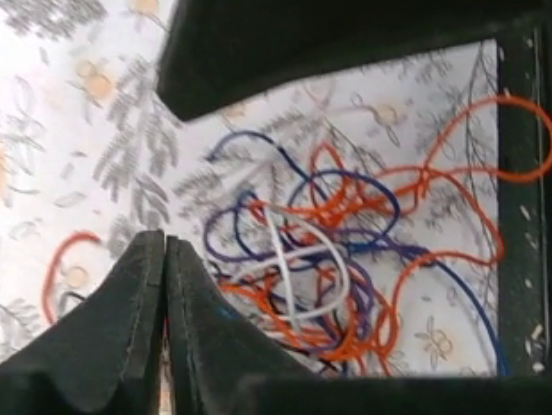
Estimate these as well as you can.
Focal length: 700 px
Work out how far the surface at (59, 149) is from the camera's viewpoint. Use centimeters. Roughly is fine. The camera is 31 centimeters from the surface at (59, 149).
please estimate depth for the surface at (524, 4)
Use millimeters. I'd say 127 millimeters.
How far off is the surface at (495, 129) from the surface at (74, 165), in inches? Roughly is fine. Best guess: 7 inches.
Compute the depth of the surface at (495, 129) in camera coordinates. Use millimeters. It's 305 millimeters away.
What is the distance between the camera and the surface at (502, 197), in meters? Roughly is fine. About 0.30 meters from the camera.
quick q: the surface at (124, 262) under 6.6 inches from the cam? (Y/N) Y
